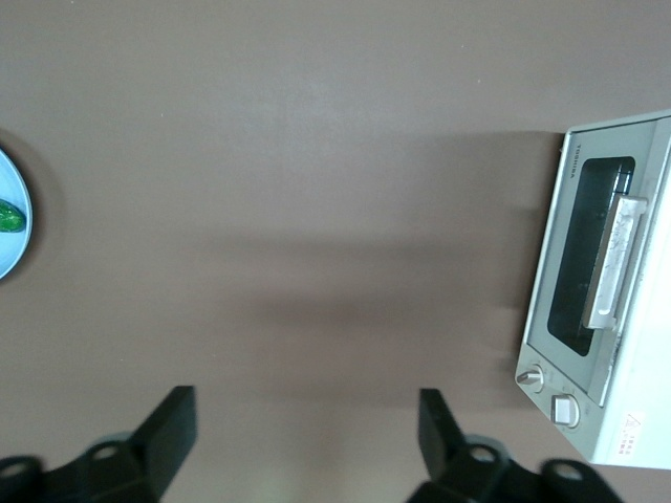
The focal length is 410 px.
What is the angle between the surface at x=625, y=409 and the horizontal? 1 deg.
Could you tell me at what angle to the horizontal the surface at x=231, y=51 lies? 0 deg.
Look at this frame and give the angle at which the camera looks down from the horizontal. 79 deg.
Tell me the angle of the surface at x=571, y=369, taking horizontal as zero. 88 deg.
